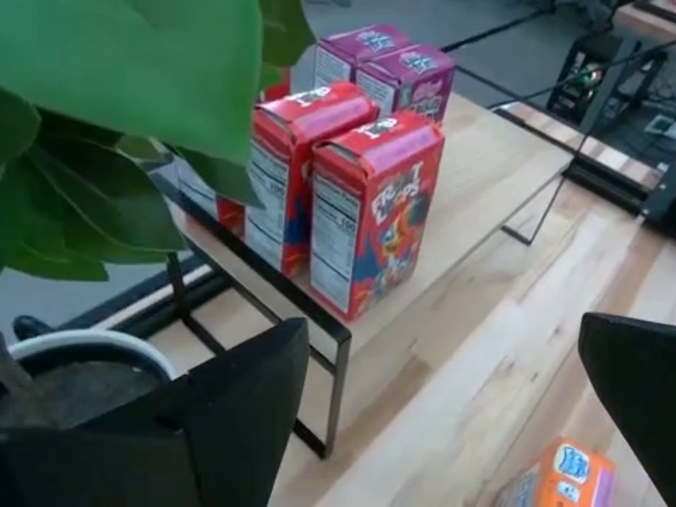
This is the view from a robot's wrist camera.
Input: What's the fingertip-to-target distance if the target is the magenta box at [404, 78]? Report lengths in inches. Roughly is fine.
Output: about 10 in
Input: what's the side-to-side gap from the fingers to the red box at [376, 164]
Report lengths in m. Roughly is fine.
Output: left: 0.02 m
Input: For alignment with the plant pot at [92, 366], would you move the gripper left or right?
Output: left
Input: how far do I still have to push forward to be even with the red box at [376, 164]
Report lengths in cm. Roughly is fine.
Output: about 14 cm
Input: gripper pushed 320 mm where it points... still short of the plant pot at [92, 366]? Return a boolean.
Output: false
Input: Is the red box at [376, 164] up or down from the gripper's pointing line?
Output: up
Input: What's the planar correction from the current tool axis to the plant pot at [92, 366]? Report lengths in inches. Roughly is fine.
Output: left: 8 in, down: 4 in
